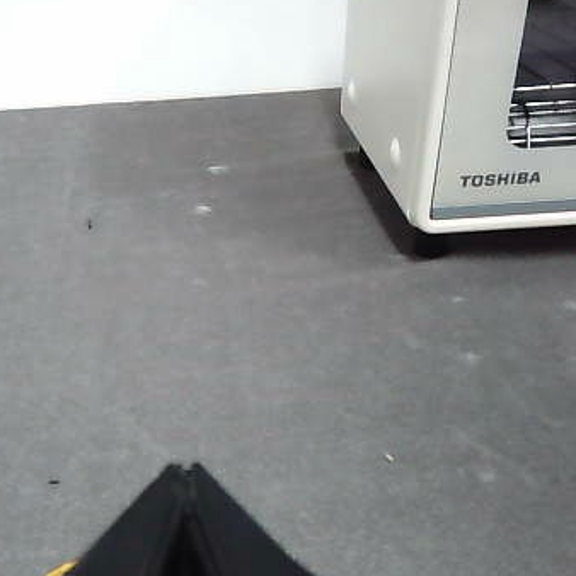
required vertical gripper shift to the oven, wrist frame: 0.06 m up.
lateral correction for the oven: Right.
the oven approach depth from fingertips: 0.28 m.
